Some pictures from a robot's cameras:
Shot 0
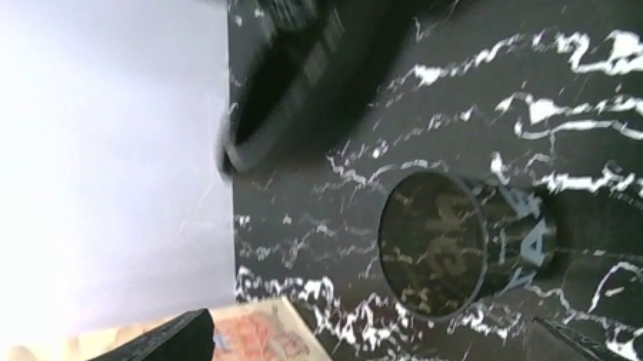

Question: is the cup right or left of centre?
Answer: right

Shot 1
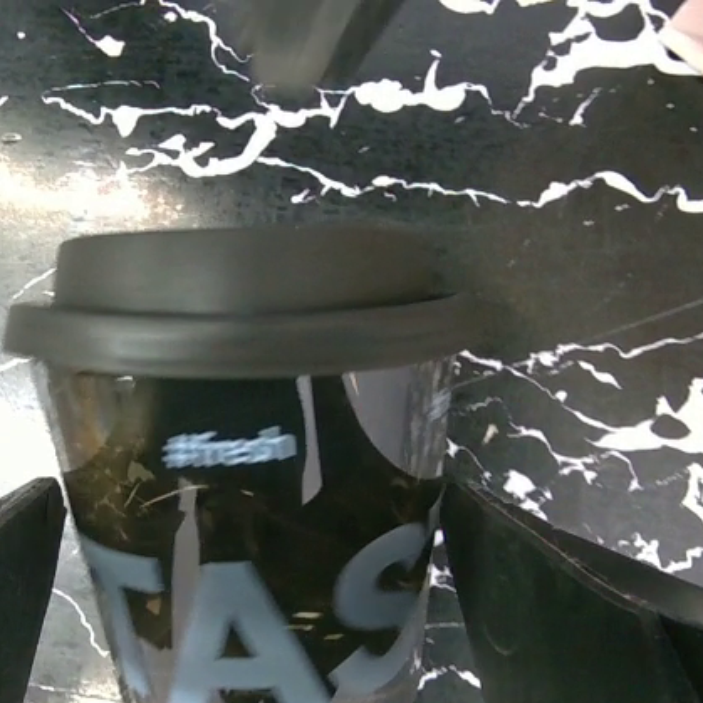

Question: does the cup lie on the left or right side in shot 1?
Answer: left

